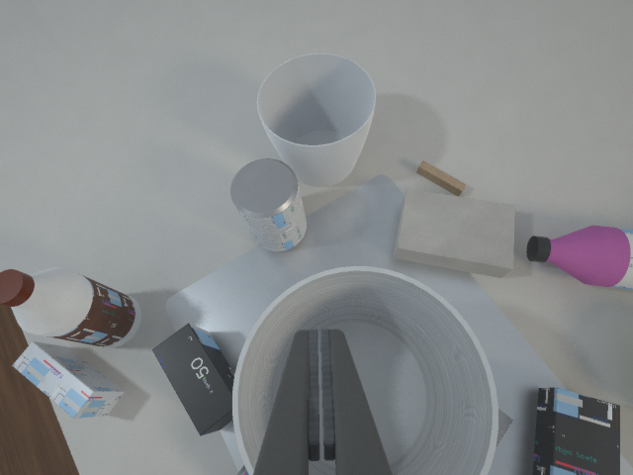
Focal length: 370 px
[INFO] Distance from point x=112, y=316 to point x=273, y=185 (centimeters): 22.8
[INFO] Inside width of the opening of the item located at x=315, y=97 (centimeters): 13.5
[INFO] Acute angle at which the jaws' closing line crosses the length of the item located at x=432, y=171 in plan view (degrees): 39
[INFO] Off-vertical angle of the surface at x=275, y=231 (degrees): 0
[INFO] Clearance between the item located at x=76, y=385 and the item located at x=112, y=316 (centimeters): 2.2
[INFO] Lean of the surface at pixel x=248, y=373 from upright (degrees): 2
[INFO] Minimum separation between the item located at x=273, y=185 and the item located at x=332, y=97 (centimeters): 1.8
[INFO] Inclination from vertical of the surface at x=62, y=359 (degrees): 1
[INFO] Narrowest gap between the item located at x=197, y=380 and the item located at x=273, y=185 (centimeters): 12.3
